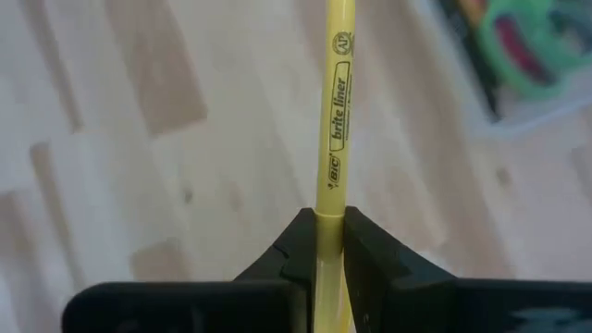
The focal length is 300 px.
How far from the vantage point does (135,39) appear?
22.7 centimetres

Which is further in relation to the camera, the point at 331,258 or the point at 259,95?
the point at 259,95

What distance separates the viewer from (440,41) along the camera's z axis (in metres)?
0.225

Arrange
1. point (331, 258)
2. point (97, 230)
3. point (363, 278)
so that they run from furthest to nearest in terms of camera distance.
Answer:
point (97, 230) → point (331, 258) → point (363, 278)

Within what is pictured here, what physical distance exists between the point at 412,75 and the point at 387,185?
0.086 meters

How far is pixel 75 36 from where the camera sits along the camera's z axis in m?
0.227

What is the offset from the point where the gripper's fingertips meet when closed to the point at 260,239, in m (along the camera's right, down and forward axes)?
(-0.036, 0.033, 0.109)

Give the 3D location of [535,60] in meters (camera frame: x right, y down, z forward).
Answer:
(0.165, -0.074, 0.205)

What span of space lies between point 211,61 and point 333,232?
18.1 cm

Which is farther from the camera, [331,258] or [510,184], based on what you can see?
[510,184]

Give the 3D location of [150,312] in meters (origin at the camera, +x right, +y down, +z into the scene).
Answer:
(-0.018, 0.017, 0.036)

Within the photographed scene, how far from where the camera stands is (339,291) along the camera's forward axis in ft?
0.332

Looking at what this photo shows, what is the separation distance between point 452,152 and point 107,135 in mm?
257

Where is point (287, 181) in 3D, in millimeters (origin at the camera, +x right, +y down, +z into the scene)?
(-6, 10, 221)

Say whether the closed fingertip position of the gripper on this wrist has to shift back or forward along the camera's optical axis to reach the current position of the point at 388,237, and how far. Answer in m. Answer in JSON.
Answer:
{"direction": "back", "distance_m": 0.028}

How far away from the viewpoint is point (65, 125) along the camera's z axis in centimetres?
22.2

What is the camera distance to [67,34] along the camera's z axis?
0.745 ft

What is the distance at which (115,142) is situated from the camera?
22.2 cm

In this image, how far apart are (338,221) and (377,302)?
0.114ft

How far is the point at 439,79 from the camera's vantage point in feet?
0.743

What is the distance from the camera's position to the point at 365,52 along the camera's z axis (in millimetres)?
228

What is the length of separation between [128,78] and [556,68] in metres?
0.305

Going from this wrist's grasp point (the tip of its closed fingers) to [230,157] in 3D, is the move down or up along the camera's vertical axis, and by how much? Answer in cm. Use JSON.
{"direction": "up", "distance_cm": 2.6}

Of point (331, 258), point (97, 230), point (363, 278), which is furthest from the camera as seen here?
point (97, 230)

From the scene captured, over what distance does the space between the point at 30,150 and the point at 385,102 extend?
0.267 metres

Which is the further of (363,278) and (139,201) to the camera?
(139,201)

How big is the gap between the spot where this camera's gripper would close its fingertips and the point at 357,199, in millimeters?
117
